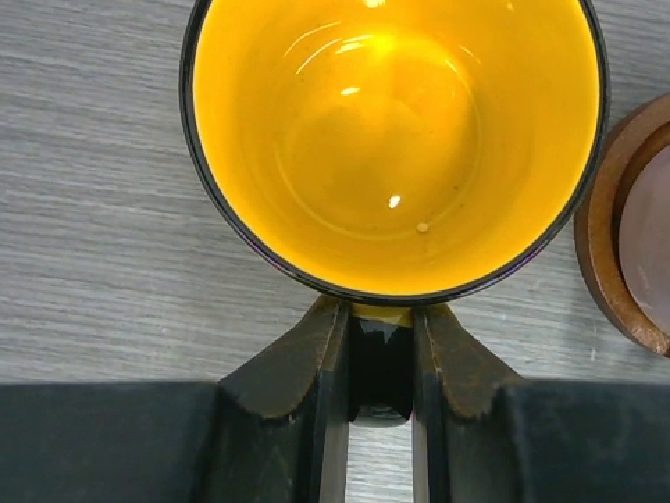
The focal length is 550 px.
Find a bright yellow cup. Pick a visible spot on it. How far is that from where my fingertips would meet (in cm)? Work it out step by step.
Where the fingertips would meet: at (377, 293), depth ~ 14.9 cm
Bright yellow cup: at (395, 66), depth ~ 15.1 cm
Ahead = object depth - fingertip depth = 15.1 - 14.9 = 0.2 cm
Right of the fingertips ~ 0.5 cm
Down from the fingertips ~ -6.3 cm
Total distance = sqrt(ahead**2 + right**2 + down**2) = sqrt(0.2**2 + 0.5**2 + (-6.3)**2) = 6.3 cm
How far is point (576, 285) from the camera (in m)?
0.21
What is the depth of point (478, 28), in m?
0.13
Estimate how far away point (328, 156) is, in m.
0.15
